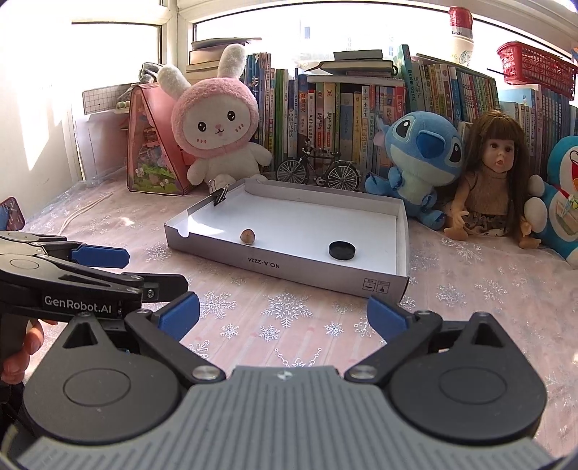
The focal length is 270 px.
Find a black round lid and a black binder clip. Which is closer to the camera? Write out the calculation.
Black round lid: pixel (340, 250), depth ≈ 33.2 cm
Black binder clip: pixel (219, 193), depth ≈ 43.7 cm
Compare the depths: 33.2 < 43.7
Answer: black round lid
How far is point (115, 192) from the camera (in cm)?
55.2
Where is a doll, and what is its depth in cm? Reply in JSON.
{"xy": [490, 196], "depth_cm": 36.6}
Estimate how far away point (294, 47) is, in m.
0.68
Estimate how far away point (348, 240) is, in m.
0.37
